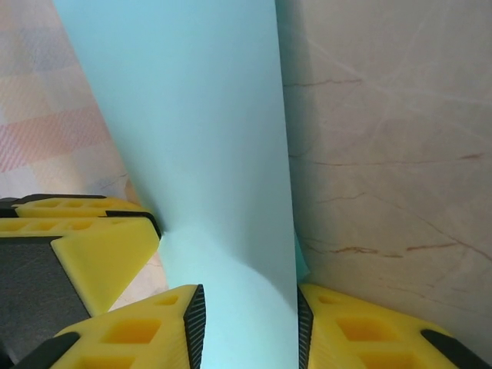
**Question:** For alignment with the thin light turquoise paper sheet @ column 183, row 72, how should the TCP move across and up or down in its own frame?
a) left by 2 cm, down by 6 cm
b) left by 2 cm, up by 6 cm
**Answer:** b

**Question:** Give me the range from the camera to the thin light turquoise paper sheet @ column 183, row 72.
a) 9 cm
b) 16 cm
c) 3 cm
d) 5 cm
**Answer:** a

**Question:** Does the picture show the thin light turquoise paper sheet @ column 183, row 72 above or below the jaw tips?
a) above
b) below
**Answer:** a

